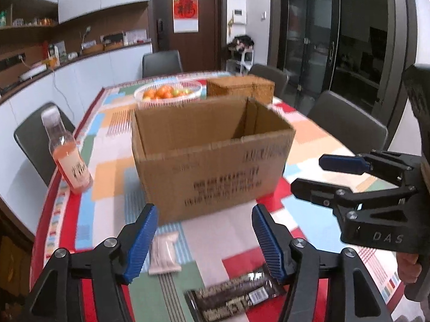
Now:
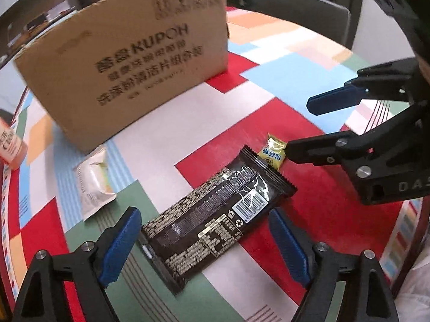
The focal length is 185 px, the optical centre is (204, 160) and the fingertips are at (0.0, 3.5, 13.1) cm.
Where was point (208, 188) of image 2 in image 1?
[239, 280]
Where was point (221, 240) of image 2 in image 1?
[237, 309]
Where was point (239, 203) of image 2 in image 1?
[253, 293]
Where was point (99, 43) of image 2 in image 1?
[201, 171]
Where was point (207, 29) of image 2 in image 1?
[270, 170]
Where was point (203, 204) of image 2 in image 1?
[234, 288]
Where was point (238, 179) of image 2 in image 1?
[257, 280]
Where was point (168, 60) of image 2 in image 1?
[238, 187]
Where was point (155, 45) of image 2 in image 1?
[234, 178]
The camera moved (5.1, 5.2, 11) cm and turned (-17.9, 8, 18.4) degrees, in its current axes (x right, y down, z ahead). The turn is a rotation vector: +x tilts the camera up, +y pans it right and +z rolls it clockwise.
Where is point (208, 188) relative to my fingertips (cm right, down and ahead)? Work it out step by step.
In image 1: (239, 280)
Lens distortion: too large to triangulate
Depth ≈ 14.4 cm
Right of the camera = (x − centre x) × depth / focal length = (208 − 204) × 14.4 / 185 = 0.3 cm
Down from the camera = (y − centre y) × depth / focal length = (188 − 160) × 14.4 / 185 = 2.2 cm
Offset = (right, down, depth) − fingertips = (0.3, 2.2, 14.4) − (0.0, 3.5, 13.1) = (0.3, -1.3, 1.3) cm
Would the fingertips close on that exact spot? no
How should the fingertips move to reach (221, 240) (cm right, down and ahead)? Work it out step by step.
In image 1: (237, 309)
Lens distortion: too large to triangulate
Depth ≈ 12.3 cm
Right of the camera ≈ 1.2 cm
Down from the camera ≈ 5.8 cm
Offset = (right, down, depth) − fingertips = (1.2, 5.8, 12.3) − (0.0, 3.5, 13.1) = (1.2, 2.3, -0.8) cm
Would the fingertips close on that exact spot? no
